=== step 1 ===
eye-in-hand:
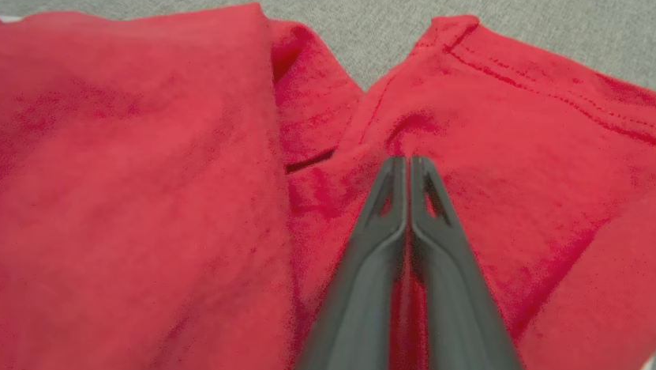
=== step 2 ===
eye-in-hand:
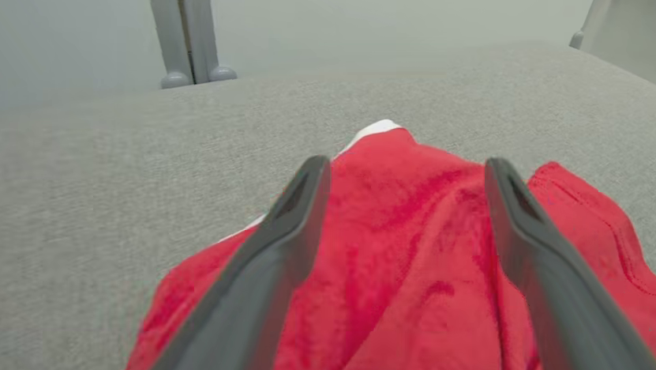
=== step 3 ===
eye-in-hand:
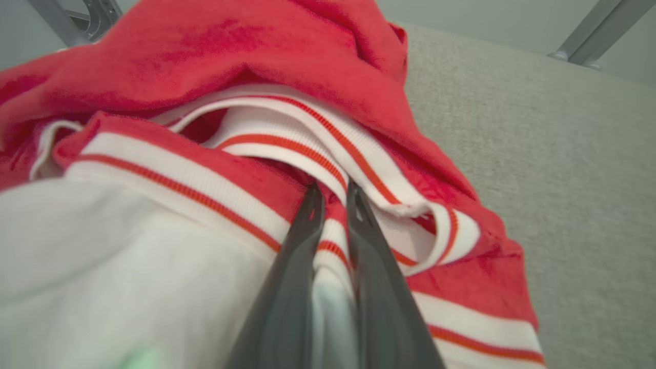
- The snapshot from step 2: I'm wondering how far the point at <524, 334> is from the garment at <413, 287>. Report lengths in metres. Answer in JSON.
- {"answer_m": 0.044}
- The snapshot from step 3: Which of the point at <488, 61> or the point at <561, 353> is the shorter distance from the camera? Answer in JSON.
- {"answer": "point at <561, 353>"}
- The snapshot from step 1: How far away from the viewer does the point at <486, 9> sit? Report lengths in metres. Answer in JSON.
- {"answer_m": 0.157}
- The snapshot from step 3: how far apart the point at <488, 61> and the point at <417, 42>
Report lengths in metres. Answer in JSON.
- {"answer_m": 0.053}
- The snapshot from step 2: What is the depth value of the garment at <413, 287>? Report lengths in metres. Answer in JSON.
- {"answer_m": 0.146}
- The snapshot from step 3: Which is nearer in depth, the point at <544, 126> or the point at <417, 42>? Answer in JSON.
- {"answer": "point at <544, 126>"}
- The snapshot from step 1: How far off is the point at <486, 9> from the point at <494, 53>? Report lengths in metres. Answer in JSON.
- {"answer_m": 0.035}
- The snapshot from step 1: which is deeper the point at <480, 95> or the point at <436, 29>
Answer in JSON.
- {"answer": "point at <436, 29>"}
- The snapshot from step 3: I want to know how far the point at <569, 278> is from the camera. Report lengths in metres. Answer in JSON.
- {"answer_m": 0.098}
